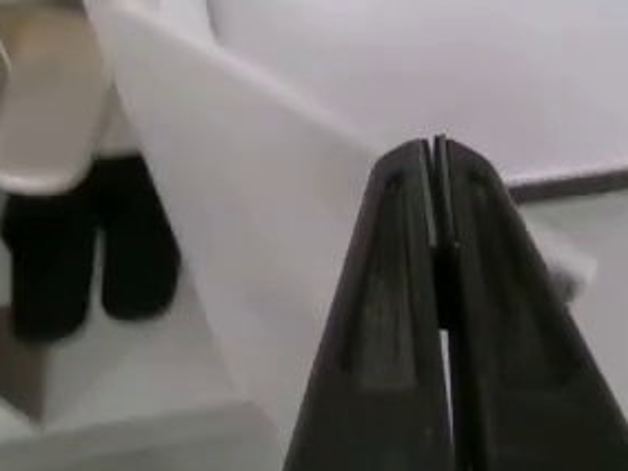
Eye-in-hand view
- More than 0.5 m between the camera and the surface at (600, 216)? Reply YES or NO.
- YES
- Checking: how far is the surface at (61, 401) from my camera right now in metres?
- Maybe 0.989 m.
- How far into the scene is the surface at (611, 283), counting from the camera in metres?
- Around 1.135 m.
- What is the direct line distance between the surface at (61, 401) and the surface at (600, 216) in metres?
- About 0.867 m, straight-line.
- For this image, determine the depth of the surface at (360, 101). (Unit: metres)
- 0.845 m.
